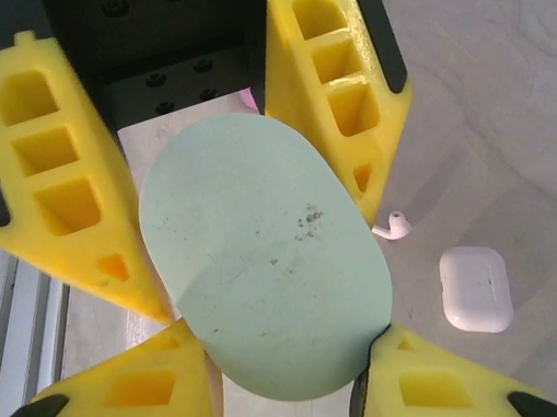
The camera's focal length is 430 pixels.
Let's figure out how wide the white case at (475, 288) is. ~4.4 cm
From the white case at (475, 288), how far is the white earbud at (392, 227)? ~7.1 cm
